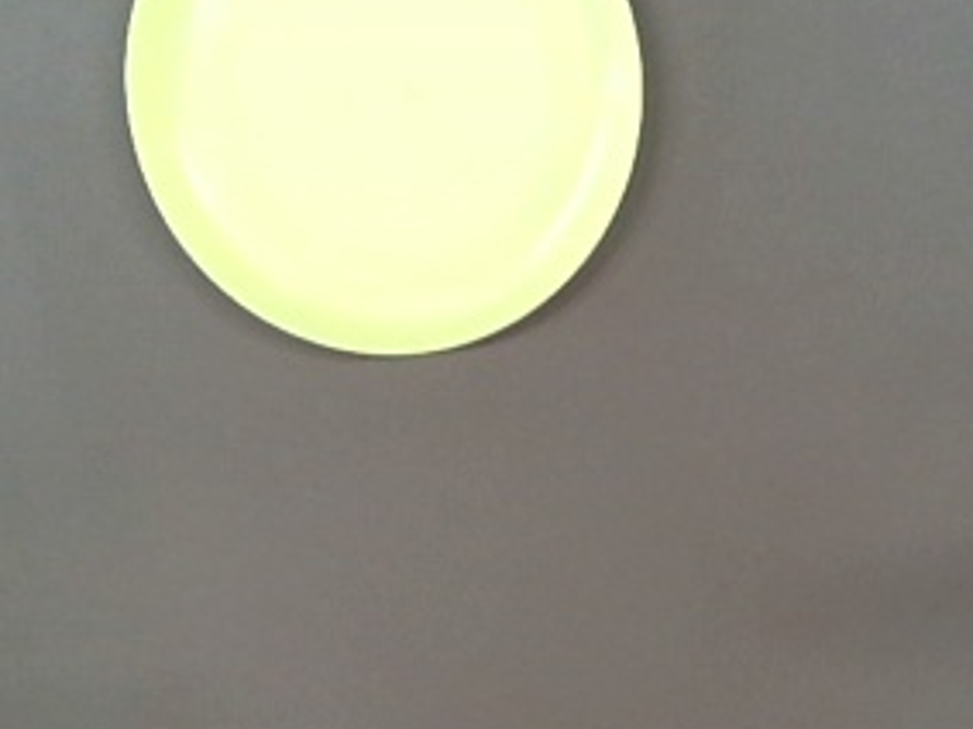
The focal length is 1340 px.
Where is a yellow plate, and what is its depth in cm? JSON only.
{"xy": [379, 42], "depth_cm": 47.9}
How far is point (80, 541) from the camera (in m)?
0.542
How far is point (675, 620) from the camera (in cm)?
55.1
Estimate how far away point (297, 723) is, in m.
0.567
